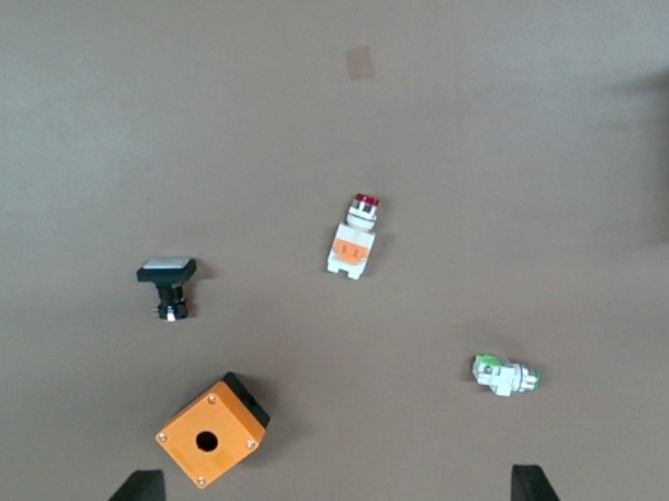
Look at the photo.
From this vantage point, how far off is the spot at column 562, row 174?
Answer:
57.1 centimeters
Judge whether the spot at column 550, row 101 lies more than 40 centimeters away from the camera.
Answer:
Yes
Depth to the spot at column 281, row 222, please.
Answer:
60.0 centimeters
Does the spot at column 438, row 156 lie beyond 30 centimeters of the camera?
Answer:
Yes
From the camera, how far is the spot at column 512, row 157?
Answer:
57.3 centimeters
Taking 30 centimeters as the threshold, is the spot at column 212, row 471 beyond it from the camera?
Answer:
Yes
